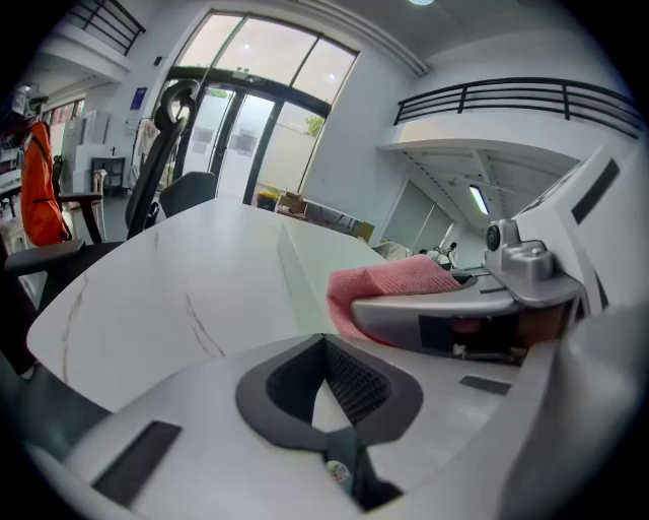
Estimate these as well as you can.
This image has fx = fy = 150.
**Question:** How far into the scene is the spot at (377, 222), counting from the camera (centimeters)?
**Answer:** Roughly 375.4 centimeters.

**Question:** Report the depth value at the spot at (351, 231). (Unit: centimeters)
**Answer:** Approximately 330.6 centimeters.

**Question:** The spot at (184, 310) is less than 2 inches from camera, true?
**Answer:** No

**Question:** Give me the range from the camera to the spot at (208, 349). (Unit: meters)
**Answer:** It's 0.104 meters away.

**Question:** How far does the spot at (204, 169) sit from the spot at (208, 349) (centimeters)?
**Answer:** About 358.7 centimeters apart.

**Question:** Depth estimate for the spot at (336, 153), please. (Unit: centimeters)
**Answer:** 270.6 centimeters or so.

